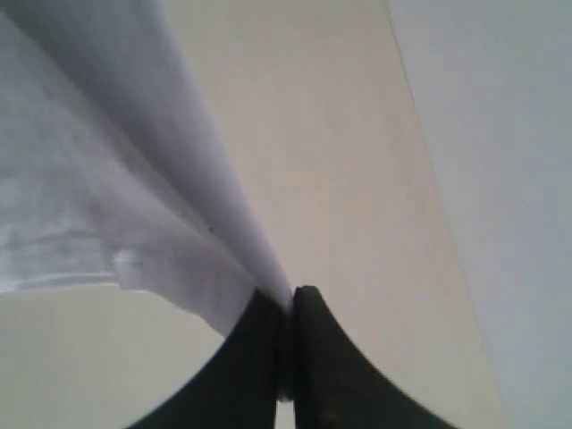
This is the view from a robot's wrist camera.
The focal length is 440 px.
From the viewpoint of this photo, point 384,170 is 412 mm away.
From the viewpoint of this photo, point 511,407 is 504 mm away.
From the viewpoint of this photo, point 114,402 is 277 mm away.
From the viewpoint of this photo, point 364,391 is 70 mm away.
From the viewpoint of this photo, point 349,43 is 387 mm away.
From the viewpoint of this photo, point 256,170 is 335 mm away.
